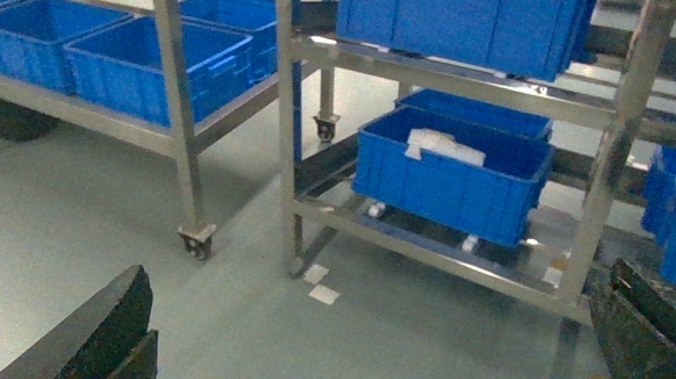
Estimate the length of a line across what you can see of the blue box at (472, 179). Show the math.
Physical size: about 41.3 cm
Opposite edges: (360, 150), (537, 197)
Size in the image = sqrt((537 - 360)^2 + (197 - 150)^2) = 183 px
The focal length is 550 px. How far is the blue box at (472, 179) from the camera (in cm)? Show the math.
Depth = focal length * physical size / size in the image = 550 * 41.3 / 183 = 124.1 cm
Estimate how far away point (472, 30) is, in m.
1.000
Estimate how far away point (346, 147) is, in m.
1.561
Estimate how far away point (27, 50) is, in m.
1.571
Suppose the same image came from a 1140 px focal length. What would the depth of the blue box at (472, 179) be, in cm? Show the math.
Depth = focal length * physical size / size in the image = 1140 * 41.3 / 183 = 257.3 cm
